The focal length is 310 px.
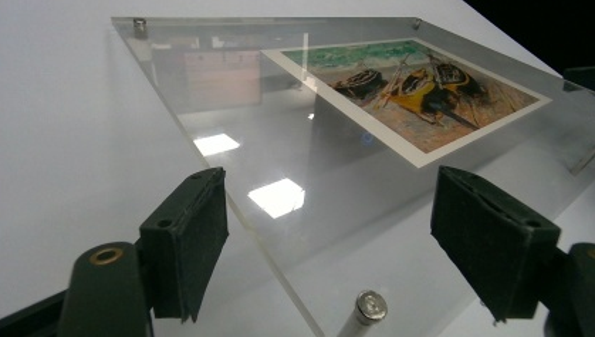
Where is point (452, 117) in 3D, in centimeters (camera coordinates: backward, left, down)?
(-17.6, -8.9, -2.9)

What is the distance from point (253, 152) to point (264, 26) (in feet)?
0.471

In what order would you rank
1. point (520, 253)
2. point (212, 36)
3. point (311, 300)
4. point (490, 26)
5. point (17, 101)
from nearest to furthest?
point (520, 253) → point (311, 300) → point (17, 101) → point (212, 36) → point (490, 26)

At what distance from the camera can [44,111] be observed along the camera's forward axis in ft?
0.509

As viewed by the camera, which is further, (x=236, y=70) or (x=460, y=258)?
(x=236, y=70)

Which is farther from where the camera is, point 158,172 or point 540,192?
point 540,192

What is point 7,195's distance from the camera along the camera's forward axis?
0.416 feet

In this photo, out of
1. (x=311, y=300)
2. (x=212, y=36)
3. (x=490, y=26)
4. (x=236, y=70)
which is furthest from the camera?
(x=490, y=26)

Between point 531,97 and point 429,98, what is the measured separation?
0.344 ft

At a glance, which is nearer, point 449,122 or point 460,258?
point 460,258

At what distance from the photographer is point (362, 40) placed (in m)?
0.262

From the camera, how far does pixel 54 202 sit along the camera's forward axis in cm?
13.1

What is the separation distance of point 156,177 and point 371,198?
0.119 m

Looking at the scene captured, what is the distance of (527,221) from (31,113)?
8.09 inches

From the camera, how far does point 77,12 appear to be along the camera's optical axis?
0.206 m

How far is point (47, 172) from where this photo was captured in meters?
0.137

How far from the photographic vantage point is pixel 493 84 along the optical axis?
9.13 inches

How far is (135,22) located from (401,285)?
233 millimetres

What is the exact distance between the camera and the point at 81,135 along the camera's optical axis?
0.503 ft

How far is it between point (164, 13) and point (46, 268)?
0.196 metres

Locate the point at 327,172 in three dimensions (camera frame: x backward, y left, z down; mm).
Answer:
(-183, -18, 3)

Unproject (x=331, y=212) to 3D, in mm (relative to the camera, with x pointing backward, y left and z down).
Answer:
(-168, -19, 24)

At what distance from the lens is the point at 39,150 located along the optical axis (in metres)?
0.142
